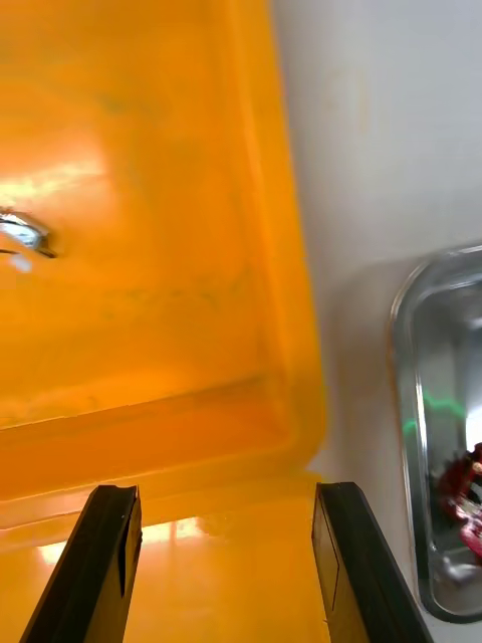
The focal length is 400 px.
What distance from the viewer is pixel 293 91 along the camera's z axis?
209 mm

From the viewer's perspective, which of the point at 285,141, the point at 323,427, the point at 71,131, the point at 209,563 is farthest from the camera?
the point at 209,563

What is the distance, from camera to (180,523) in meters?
0.269

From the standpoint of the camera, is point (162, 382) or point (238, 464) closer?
point (238, 464)

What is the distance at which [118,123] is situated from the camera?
20.7cm

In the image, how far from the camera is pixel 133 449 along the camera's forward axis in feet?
0.669

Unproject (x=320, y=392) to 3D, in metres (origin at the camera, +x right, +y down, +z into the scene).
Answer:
(0.041, 0.037, 0.181)

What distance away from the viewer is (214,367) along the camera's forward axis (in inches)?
9.56

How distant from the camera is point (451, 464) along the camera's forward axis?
0.270 meters

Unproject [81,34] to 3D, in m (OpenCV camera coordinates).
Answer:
(-0.075, -0.139, 0.196)

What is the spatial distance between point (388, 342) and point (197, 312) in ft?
0.393

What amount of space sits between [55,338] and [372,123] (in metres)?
0.218

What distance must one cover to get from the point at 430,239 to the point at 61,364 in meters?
0.233

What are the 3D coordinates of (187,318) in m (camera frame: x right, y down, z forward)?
(-0.026, 0.004, 0.235)

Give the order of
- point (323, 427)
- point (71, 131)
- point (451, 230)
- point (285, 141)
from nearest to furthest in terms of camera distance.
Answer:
point (285, 141)
point (323, 427)
point (71, 131)
point (451, 230)

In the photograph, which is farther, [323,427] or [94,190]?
[94,190]

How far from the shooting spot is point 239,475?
187 millimetres

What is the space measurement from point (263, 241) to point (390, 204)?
0.102m

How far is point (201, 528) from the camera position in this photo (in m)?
0.271

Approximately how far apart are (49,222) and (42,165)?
0.030m

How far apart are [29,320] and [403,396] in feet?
0.757

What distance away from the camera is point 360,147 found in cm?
21.8

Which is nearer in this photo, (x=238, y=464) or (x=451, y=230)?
(x=238, y=464)
